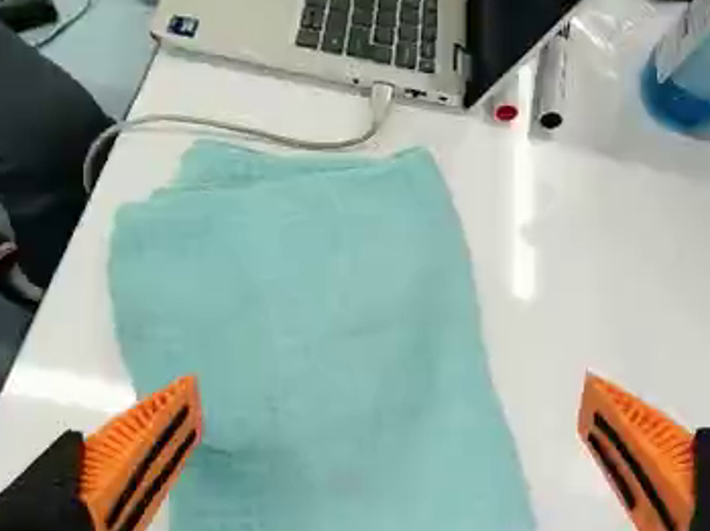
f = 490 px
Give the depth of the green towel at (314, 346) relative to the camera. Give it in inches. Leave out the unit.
9.5
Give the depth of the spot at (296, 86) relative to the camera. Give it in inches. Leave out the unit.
13.8
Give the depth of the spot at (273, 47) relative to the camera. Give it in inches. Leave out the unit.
13.8
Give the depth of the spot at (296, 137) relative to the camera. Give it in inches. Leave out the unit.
13.0
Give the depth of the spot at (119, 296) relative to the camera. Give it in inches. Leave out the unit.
9.9
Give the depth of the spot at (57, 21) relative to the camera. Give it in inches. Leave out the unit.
53.7
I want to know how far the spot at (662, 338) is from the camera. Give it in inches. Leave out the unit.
11.8
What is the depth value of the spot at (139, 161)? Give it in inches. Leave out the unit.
12.0
